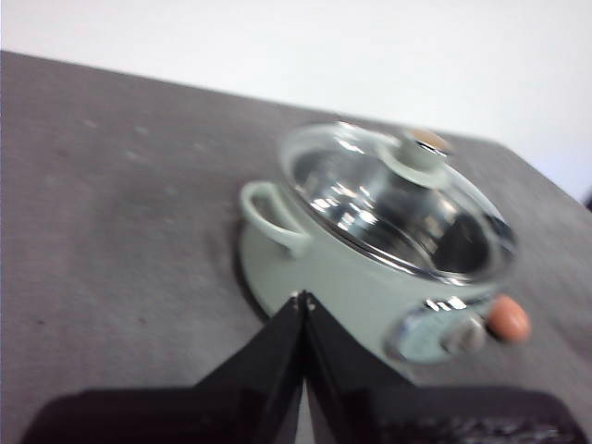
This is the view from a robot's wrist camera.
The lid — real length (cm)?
24.0
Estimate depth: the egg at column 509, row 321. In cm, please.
48.2
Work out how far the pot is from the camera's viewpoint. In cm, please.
50.6
